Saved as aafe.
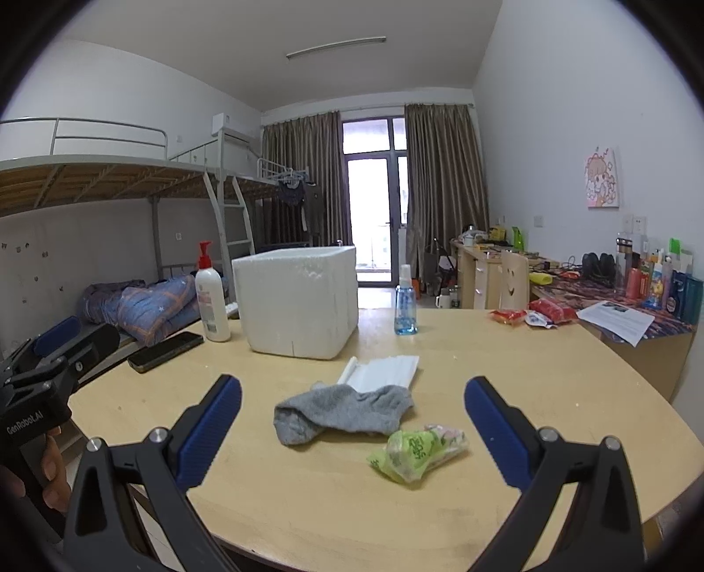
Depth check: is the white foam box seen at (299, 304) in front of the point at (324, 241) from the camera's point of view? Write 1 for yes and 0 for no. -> 1
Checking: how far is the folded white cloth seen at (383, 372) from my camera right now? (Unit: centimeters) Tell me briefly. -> Estimated at 34.3 centimetres.
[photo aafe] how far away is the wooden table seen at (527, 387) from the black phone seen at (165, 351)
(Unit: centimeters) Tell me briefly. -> Close to 59.1 centimetres.
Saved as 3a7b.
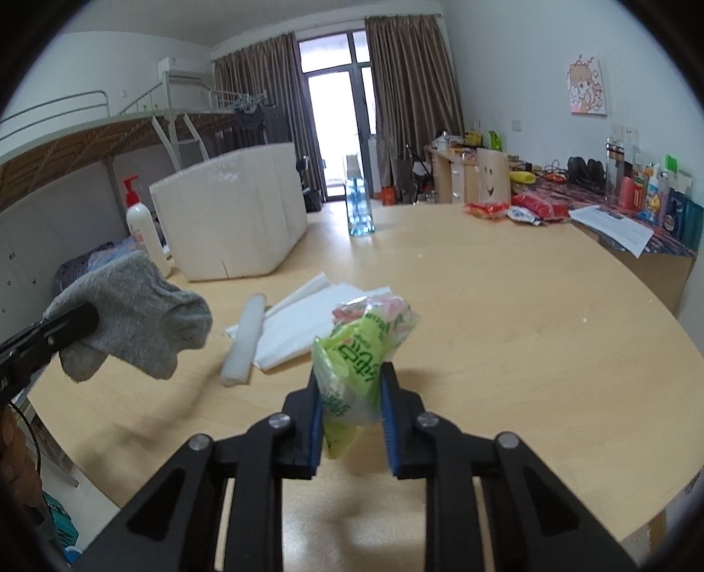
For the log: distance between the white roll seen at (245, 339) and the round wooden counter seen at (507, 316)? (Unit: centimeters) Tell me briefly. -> Just about 23.1 centimetres.
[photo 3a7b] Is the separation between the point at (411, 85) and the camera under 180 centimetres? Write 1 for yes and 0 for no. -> 0
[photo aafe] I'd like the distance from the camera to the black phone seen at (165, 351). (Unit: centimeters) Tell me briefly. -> It's roughly 40.7 centimetres from the lens.
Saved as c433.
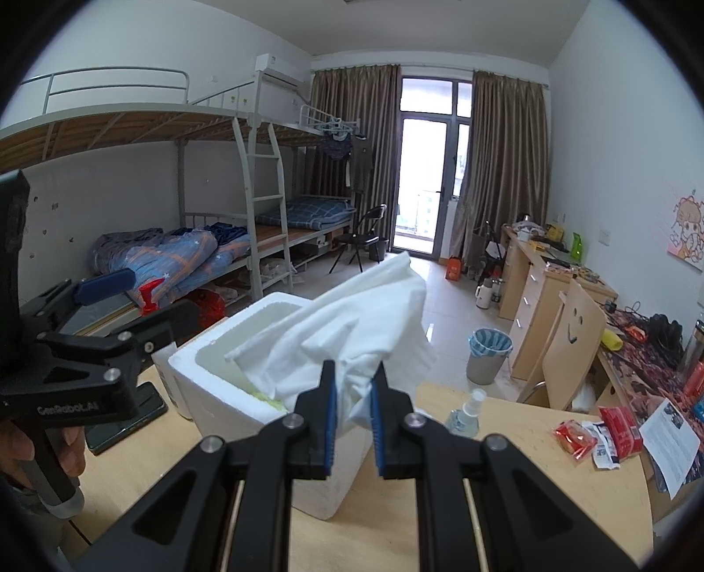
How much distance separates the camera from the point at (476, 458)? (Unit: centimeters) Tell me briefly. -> Its depth is about 6.3 centimetres.
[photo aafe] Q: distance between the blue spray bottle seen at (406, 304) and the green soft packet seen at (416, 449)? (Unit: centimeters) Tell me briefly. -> Straight line: 32.1 centimetres.
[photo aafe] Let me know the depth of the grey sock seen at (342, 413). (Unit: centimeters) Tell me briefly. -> It's roughly 26.0 centimetres from the lens.
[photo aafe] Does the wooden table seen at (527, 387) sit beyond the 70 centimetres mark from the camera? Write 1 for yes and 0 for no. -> 0
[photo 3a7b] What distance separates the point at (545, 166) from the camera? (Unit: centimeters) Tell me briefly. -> I'd estimate 118.7 centimetres.
